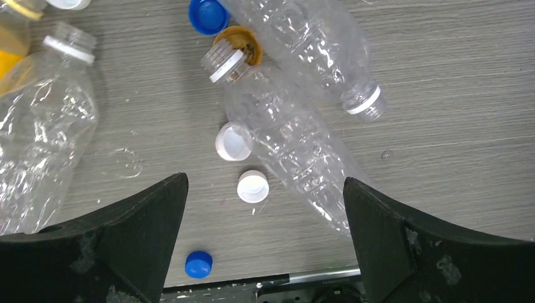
Give me the position of the bottle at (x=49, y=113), taking the gripper's closed fingertip point as the reference, in inches along the camera axes (x right, y forward, z up).
(-6.4, 2.2, 1.8)
